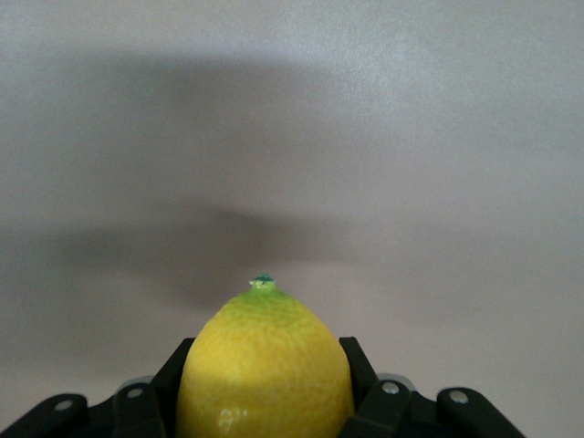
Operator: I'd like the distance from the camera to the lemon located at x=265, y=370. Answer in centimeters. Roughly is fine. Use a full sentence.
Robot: The camera is separated from the lemon located at x=265, y=370 by 10 cm.
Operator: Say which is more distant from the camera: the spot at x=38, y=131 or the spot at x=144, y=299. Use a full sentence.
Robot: Comparing the spot at x=144, y=299 and the spot at x=38, y=131, the more distant object is the spot at x=144, y=299.
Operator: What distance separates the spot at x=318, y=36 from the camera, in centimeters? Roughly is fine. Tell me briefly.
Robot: The spot at x=318, y=36 is at a depth of 20 cm.
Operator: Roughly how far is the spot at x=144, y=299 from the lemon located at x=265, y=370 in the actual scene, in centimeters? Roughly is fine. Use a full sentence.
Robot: As the crow flies, the spot at x=144, y=299 to the lemon located at x=265, y=370 is 20 cm.
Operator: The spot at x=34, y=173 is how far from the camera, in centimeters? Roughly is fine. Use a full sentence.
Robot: In this image, the depth of the spot at x=34, y=173 is roughly 23 cm.
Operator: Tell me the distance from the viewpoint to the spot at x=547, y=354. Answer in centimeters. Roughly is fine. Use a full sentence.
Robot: Seen from the camera, the spot at x=547, y=354 lies at a depth of 29 cm.
